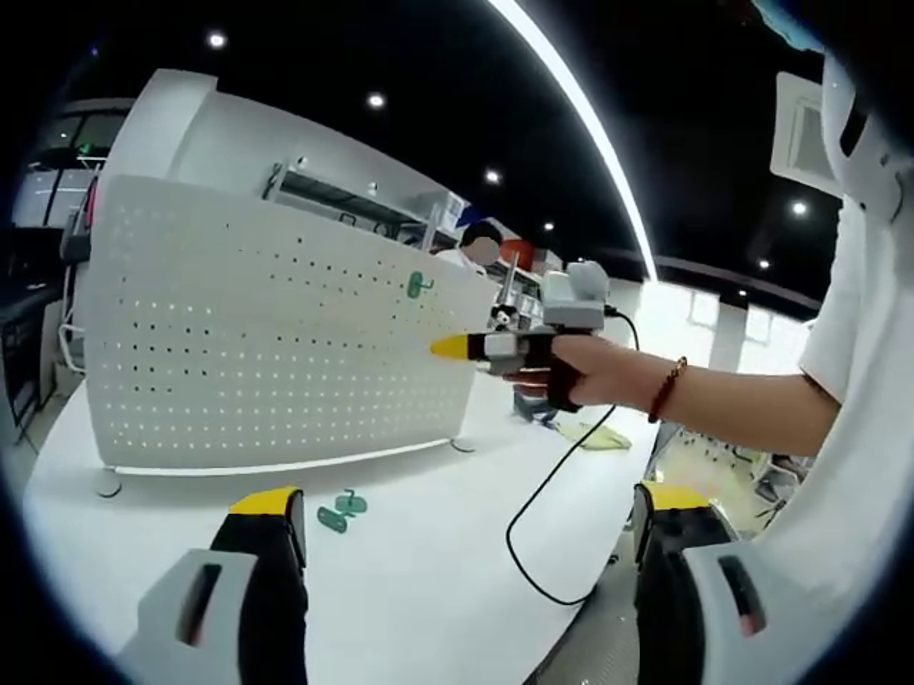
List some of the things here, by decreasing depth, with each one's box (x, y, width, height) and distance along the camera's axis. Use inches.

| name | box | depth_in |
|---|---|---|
| yellow-green cloth | [556, 422, 75, 28] | 34.8 |
| green plastic hook | [407, 271, 27, 27] | 19.2 |
| green plastic hook | [334, 489, 33, 28] | 13.8 |
| green plastic hook | [317, 507, 31, 27] | 11.9 |
| beaded bracelet | [648, 357, 39, 67] | 8.8 |

